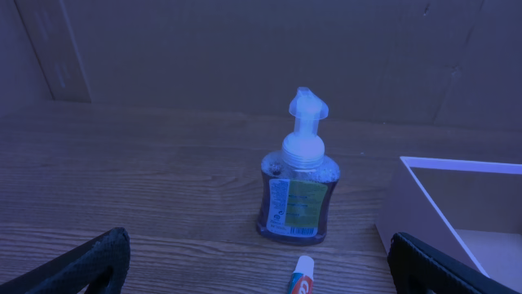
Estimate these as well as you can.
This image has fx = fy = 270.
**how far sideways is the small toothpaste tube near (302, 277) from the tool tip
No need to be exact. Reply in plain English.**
4 cm to the right to line up with the small toothpaste tube near (302, 277).

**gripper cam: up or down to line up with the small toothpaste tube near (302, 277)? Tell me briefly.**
Down, as the camera sees it.

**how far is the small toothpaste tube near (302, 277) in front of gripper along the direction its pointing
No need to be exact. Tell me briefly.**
Around 10 cm forward.

